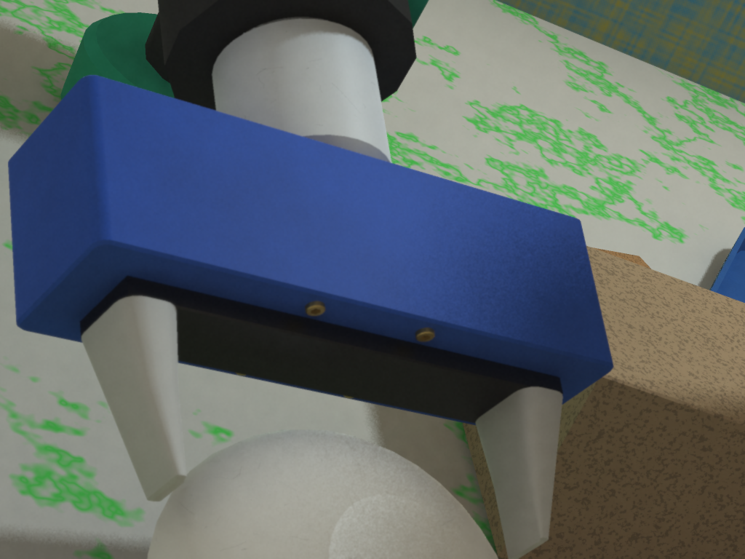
- closer one? the spot at (210, 77) / the spot at (148, 415)
[a] the spot at (148, 415)
[b] the spot at (210, 77)
- [a] the spot at (148, 415)
- What's the distance from my viewpoint to the spot at (345, 14)?
[a] 20.9 in
[b] 32.9 in
- [a] 20.9 in
- Compute the depth of the spot at (305, 156) in camera coordinates.
[a] 39.3 in
[b] 27.7 in
[c] 19.5 in
[d] 55.7 in
- [c] 19.5 in
- How far from the camera would you say the spot at (204, 485) is?
[a] 5.0 in
[b] 18.0 in
[c] 9.4 in
[d] 34.4 in
- [b] 18.0 in
- If I'm looking through this camera, how far away is the spot at (184, 437)?
[a] 14.2 in
[b] 24.9 in
- [b] 24.9 in
